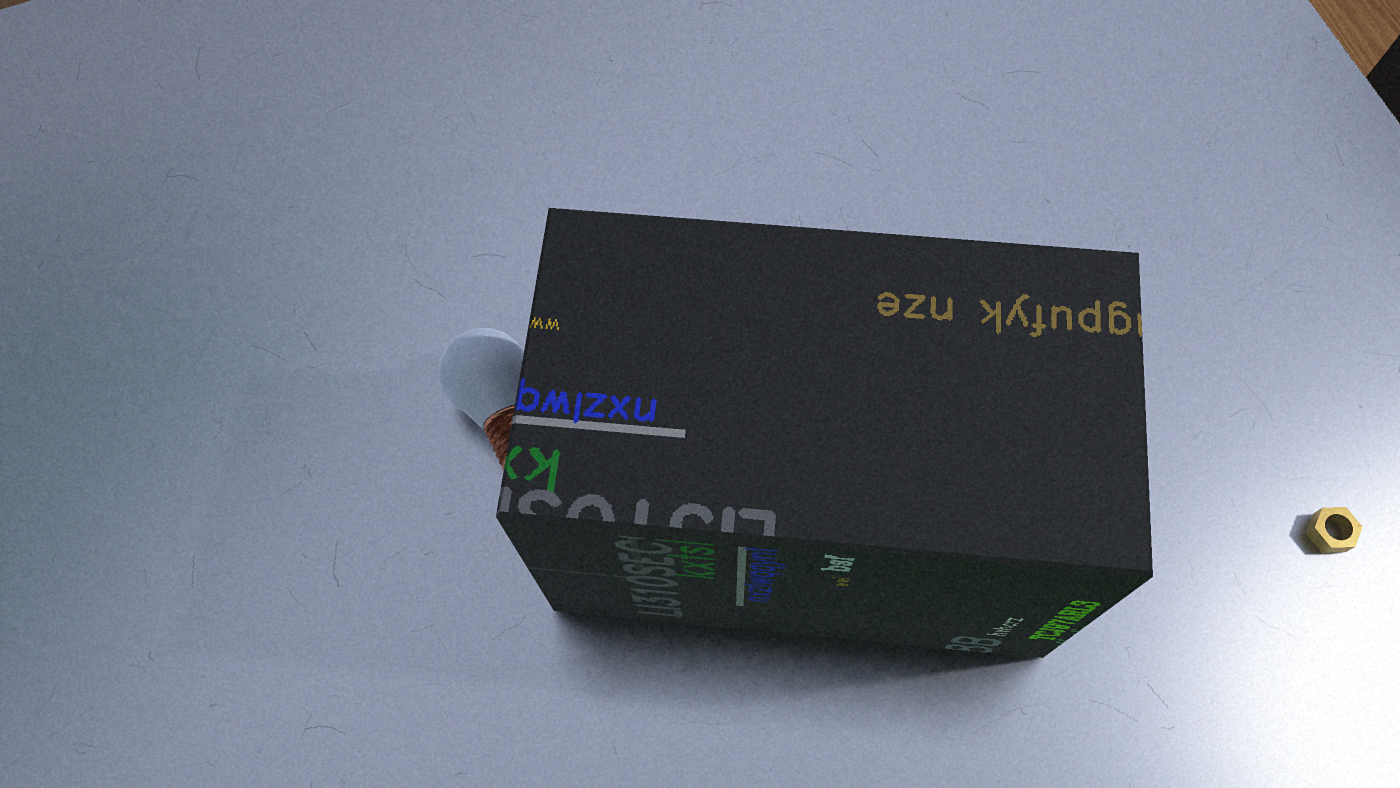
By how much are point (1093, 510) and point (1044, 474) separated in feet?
0.033

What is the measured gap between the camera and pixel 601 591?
255 mm

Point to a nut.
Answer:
(1342,521)

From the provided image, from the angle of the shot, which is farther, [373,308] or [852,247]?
[373,308]

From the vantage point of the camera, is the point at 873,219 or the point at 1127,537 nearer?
the point at 1127,537

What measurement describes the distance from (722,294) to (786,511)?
0.142ft

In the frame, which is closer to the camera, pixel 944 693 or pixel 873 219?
pixel 944 693

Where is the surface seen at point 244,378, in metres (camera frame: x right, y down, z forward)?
(-0.116, -0.004, 0.305)

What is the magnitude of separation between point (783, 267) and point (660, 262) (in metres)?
0.023

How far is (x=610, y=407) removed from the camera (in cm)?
21.5

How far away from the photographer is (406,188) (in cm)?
32.5

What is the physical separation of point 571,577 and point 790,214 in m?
0.124

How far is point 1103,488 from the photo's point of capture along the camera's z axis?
20.8cm

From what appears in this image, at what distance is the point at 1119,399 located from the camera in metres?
0.214

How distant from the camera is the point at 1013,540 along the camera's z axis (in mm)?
205

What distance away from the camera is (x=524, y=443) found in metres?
0.213

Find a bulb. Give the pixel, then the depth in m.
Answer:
[484, 381], 0.282 m

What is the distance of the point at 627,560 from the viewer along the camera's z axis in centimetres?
22.8

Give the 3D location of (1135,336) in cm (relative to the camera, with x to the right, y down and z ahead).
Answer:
(7.9, -1.0, 21.9)
